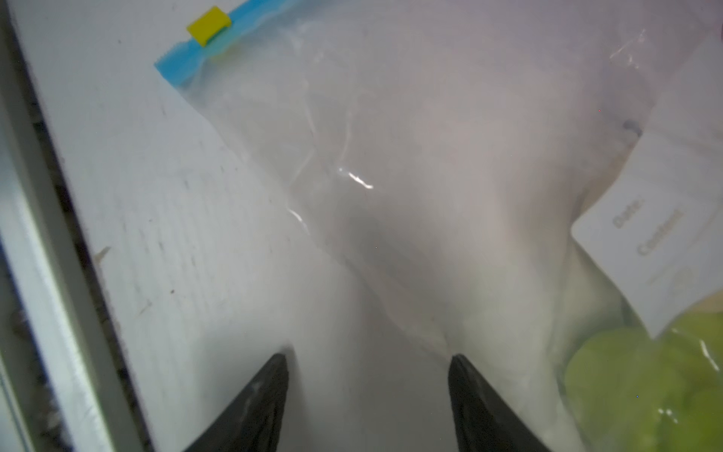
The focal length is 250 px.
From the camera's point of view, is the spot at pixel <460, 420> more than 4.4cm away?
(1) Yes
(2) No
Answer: 1
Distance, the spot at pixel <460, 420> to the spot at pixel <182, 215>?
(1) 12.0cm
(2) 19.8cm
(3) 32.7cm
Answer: 1
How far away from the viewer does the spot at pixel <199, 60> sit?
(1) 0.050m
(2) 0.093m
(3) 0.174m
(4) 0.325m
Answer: 2
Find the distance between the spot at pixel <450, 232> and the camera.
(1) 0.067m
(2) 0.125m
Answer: 2
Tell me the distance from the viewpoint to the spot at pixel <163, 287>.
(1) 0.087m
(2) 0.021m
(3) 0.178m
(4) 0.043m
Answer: 1
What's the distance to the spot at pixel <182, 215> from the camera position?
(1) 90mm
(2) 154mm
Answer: 1
